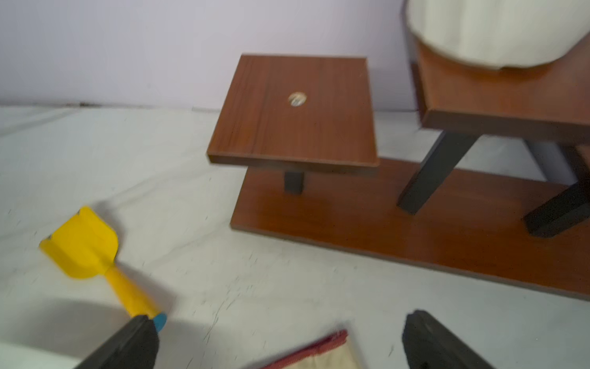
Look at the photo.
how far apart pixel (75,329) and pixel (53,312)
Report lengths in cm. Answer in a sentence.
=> Pixel (75,329) and pixel (53,312) sit about 3.9 centimetres from each other.
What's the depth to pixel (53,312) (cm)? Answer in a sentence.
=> Pixel (53,312) sits 30.4 centimetres from the camera.
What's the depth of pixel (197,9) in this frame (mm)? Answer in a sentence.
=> From where the picture was taken, pixel (197,9) is about 351 millimetres away.
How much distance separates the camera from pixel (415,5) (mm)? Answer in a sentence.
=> The distance between the lens and pixel (415,5) is 182 millimetres.
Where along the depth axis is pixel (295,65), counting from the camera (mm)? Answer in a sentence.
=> Looking through the camera, pixel (295,65) is about 297 millimetres away.
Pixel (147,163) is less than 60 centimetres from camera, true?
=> yes
